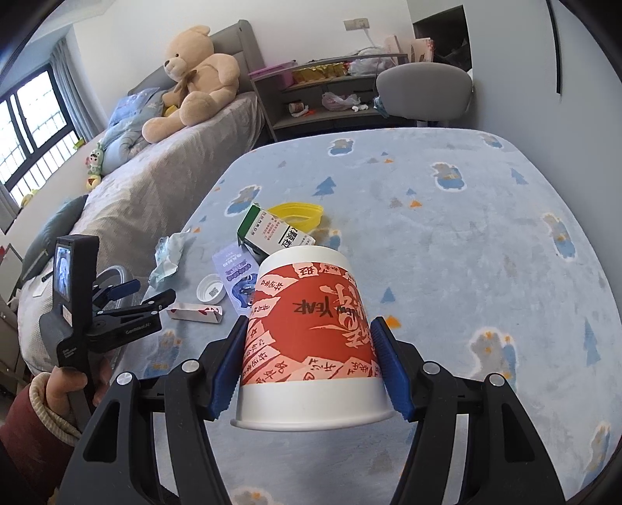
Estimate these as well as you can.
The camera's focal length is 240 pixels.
Taking the spot at (275, 402) as the closer one, how much farther is the spot at (251, 266), in centimeters?
By about 17.5 cm.
Along the viewing direction, how far away is the spot at (511, 298), in centimeters?
About 17.4 cm from the camera.
depth from camera for the spot at (352, 79)
(Unit: centimeters)
Roughly 112.4 cm.
the spot at (397, 314) further than 40 cm from cam
No
Is the camera closer to the spot at (358, 72) than to the spot at (259, 166)?
No
